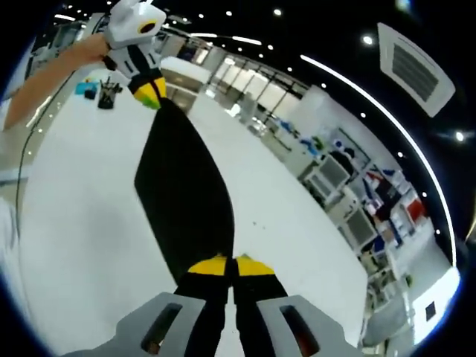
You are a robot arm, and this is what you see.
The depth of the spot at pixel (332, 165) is 1.85 m.
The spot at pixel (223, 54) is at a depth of 5.06 m.
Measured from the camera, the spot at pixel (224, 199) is 0.12 m away.
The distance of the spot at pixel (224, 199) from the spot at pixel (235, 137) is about 0.78 m.
